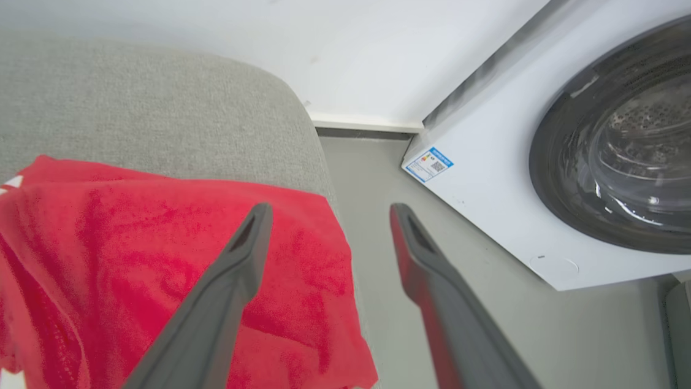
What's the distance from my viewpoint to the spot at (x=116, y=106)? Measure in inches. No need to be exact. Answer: 8 inches
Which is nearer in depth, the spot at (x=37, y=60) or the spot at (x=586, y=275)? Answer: the spot at (x=37, y=60)
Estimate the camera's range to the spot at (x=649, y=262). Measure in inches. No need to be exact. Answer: 27 inches
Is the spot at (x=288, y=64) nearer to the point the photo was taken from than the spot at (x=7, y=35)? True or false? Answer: false
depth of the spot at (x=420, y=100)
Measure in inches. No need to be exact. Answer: 27 inches
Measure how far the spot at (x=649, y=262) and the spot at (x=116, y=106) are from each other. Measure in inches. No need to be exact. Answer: 39 inches
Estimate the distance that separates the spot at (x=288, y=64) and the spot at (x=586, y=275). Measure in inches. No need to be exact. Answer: 34 inches
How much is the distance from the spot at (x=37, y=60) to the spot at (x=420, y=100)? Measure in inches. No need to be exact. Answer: 25 inches
